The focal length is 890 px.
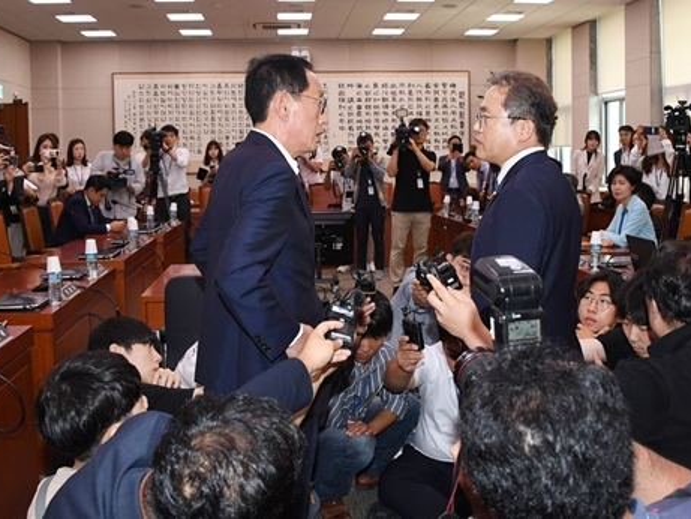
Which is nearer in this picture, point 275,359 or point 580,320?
point 275,359

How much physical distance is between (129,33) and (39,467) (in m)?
10.4

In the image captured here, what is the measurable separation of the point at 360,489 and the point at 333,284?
1386mm

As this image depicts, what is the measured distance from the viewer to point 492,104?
199 cm

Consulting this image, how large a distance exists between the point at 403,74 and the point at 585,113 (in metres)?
3.00

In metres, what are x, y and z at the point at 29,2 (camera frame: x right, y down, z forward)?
(-3.40, -2.77, 9.73)

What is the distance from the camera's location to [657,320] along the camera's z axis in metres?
1.75

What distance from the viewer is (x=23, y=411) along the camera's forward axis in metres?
2.71

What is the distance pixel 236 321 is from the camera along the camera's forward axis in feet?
5.81

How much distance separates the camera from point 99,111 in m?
13.5

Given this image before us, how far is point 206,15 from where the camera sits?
10856 millimetres

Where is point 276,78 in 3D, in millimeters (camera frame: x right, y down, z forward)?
(-149, -393, 1935)

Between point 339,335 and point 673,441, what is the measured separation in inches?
24.0

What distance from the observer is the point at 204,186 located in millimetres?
10013

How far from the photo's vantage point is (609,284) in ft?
10.1

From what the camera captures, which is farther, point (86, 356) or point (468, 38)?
point (468, 38)

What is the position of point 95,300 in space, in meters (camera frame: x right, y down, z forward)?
(-1.13, 0.19, 4.06)

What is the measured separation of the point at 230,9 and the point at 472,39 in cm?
436

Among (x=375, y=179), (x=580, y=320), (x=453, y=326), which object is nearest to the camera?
(x=453, y=326)

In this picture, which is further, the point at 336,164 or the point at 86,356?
the point at 336,164

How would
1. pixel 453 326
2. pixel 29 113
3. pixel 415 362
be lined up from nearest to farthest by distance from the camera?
1. pixel 453 326
2. pixel 415 362
3. pixel 29 113

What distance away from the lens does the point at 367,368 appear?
3.00 m

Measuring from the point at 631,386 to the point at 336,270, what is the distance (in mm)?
7354
